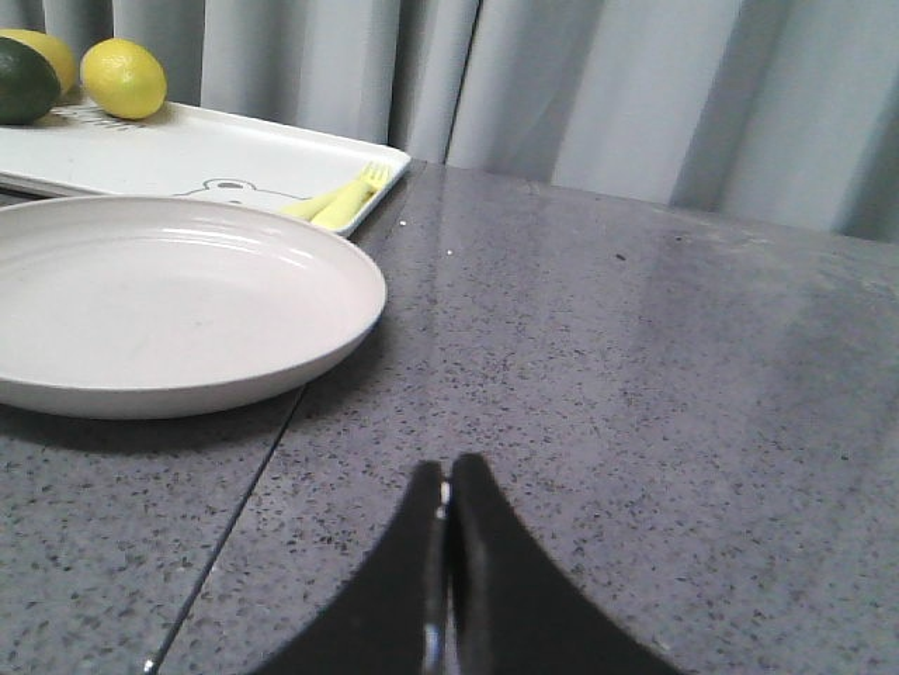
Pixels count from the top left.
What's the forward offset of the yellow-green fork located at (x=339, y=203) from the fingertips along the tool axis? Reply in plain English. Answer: In the gripper's forward direction, the gap from the tips to the yellow-green fork located at (x=339, y=203) measures 15.3 in.
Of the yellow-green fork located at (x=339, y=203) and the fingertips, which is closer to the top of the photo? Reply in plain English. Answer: The yellow-green fork located at (x=339, y=203) is nearer the top of the photo than the fingertips.
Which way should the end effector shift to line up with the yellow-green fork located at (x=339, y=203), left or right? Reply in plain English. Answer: To bring the tool in line with the yellow-green fork located at (x=339, y=203), nudge it left.
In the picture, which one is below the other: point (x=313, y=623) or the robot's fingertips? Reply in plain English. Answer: Point (x=313, y=623) appears below the robot's fingertips in the picture.
